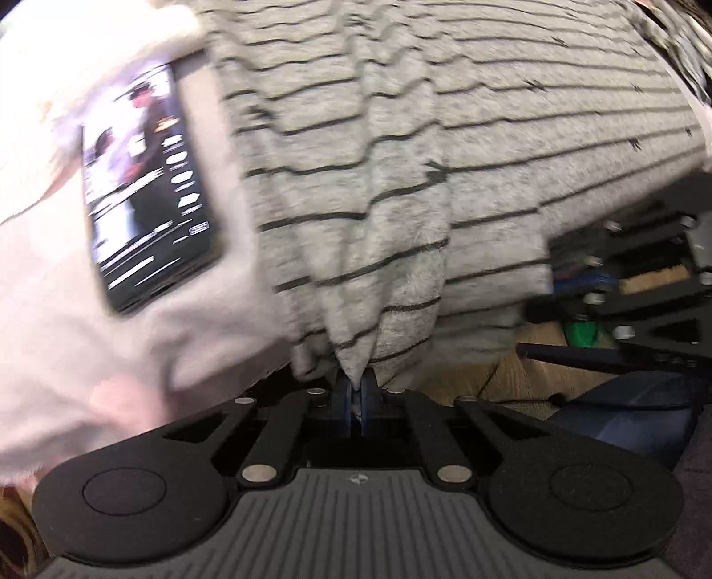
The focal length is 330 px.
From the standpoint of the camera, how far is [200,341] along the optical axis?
142mm

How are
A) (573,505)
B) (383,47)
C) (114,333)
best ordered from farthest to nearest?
(383,47)
(114,333)
(573,505)

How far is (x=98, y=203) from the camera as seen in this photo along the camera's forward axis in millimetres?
142

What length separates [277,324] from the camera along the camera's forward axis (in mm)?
151

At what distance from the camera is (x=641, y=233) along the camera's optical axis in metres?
0.137

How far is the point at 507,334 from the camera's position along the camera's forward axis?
18.9 cm

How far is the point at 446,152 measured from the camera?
156 mm

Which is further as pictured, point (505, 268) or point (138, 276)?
point (505, 268)

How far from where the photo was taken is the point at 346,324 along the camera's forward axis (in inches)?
5.60

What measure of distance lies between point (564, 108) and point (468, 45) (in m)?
0.081

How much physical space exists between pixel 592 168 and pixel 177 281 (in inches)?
9.87

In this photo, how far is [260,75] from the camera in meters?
0.157

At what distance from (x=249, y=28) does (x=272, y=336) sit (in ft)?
0.679

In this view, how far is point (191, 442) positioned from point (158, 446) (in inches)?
0.47

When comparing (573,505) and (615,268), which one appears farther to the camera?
(615,268)

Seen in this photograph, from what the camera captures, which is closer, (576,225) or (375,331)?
(375,331)

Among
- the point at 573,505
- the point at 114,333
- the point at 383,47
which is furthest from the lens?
the point at 383,47

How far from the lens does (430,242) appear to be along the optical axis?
15.1 centimetres

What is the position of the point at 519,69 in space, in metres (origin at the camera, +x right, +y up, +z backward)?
(0.114, 0.162, -0.175)

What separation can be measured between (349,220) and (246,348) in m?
0.076

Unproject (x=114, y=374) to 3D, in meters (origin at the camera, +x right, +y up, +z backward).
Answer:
(-0.127, -0.040, -0.136)

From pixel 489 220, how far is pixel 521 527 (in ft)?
0.473

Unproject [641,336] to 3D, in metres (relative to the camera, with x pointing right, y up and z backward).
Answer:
(0.127, -0.017, -0.109)
